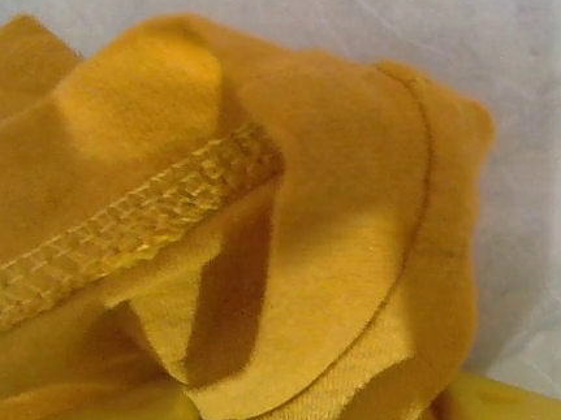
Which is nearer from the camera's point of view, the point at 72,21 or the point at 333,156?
the point at 333,156

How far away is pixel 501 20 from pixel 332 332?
0.173ft

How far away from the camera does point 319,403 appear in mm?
77

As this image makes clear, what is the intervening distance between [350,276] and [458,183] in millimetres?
19

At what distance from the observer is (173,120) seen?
7.5 centimetres

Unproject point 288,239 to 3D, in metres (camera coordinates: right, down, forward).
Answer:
(0.001, 0.004, 0.069)

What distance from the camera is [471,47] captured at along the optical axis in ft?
0.250

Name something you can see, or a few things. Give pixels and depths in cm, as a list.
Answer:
- t-shirt [287,152]: 6.7 cm

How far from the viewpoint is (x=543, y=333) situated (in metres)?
0.083

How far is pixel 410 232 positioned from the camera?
0.225 ft

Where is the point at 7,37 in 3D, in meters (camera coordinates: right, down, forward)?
(-0.047, -0.030, 0.089)

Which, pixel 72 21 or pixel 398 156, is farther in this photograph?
pixel 72 21

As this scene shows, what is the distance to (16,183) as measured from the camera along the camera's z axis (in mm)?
81

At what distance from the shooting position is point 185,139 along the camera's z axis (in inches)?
2.95

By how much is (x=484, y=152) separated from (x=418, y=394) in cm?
3.8

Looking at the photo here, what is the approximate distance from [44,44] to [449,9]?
0.219ft

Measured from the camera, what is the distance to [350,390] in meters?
0.077
